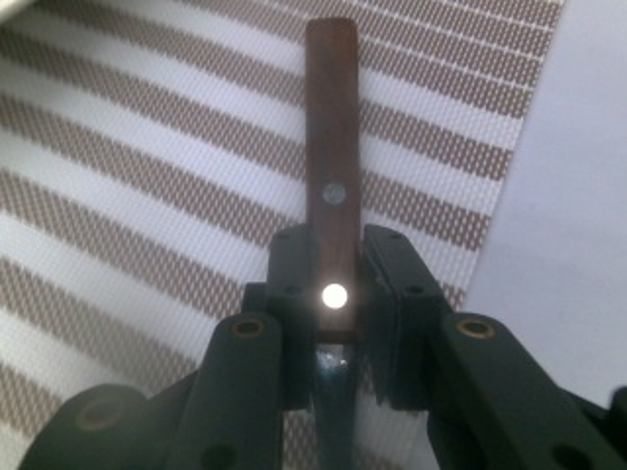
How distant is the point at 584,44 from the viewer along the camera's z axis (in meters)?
0.139

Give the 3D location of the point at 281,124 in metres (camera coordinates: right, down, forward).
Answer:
(-0.010, -0.034, 0.129)

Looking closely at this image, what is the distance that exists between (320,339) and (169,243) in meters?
0.054

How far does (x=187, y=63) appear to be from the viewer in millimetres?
137

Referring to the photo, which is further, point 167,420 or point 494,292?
point 494,292

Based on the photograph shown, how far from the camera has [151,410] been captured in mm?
55

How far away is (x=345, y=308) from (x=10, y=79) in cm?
13.4

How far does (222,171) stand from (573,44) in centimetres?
11.9

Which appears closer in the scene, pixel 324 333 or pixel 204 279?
pixel 324 333

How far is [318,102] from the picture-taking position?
10.5 cm

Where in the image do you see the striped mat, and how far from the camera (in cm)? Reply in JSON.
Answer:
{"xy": [81, 196], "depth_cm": 12.1}

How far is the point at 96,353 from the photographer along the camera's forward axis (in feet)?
0.350

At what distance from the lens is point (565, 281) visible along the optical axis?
0.373 feet

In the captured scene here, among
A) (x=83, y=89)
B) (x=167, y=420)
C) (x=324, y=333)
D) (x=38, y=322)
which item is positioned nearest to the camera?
(x=167, y=420)

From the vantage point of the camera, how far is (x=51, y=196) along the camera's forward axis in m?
0.121

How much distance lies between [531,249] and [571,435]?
0.079 m

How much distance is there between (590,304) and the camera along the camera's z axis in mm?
112

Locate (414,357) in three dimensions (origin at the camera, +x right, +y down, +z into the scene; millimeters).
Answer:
(17, 20, 71)

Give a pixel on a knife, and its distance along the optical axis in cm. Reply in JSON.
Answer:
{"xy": [330, 147], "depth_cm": 10.0}
